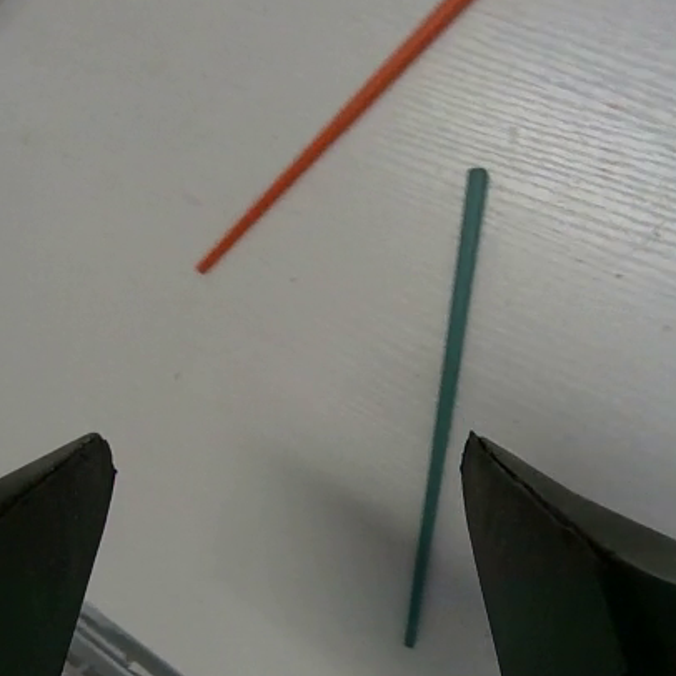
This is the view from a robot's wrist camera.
Q: Euclidean distance, fingertips → the green chopstick at column 477, row 185?
A: 14.0 cm
Q: Euclidean distance, fingertips → the orange chopstick at column 322, row 147?
A: 15.5 cm
